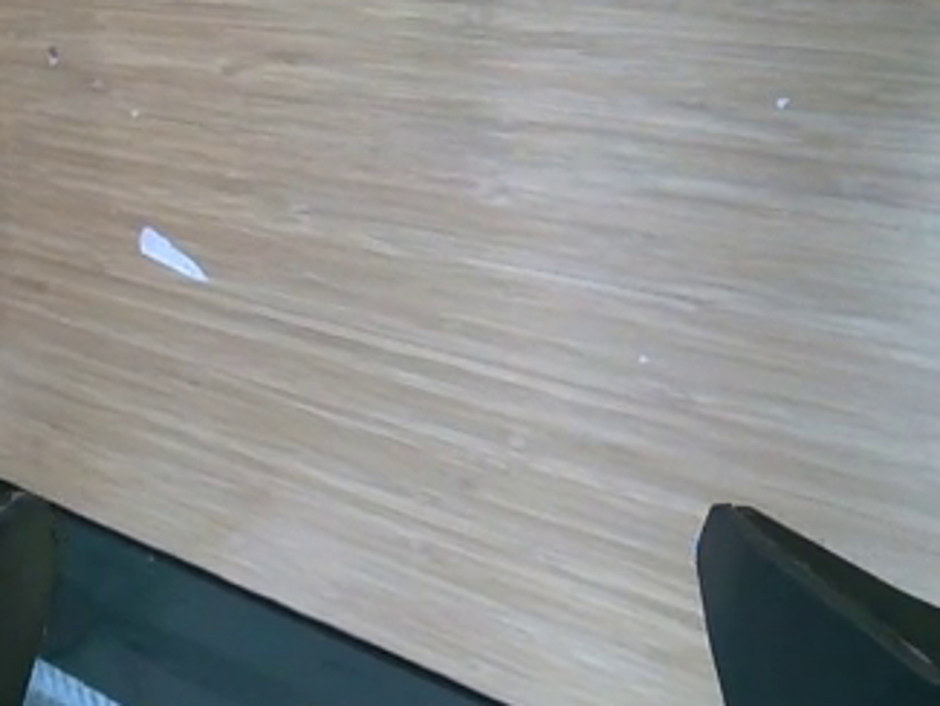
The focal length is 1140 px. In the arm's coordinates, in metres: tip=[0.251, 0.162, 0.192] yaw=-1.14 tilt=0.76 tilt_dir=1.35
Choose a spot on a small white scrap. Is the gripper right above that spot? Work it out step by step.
Small white scrap: at (157, 247)
Where the gripper would land: (818, 203)
Gap right in the picture ≈ -0.239 m
Gap up in the picture ≈ -0.060 m
Picture right, in the arm's axes = (cos(yaw), sin(yaw)) = (cos(-1.14), sin(-1.14)) = (0.418, -0.909)
Picture up, in the arm's axes = (-sin(yaw), cos(yaw)) = (0.909, 0.418)
Move = gap right × picture right + gap up × picture up = -0.239 × (0.418, -0.909) + (-0.060) × (0.909, 0.418) = (-0.154, 0.192) m
New position = tip + move = (0.251, 0.162) + (-0.154, 0.192) = (0.097, 0.354) m
Length of the move = √((-0.154)² + 0.192²) = 0.246 m
Lined up (within 0.02 m)? 0.246 ≥ 0.02, so no
